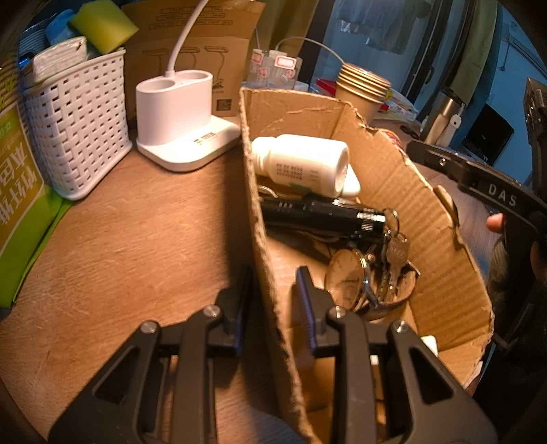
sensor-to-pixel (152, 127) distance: 164 mm.
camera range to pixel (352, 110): 197 mm.
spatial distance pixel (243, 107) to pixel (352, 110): 132 mm.
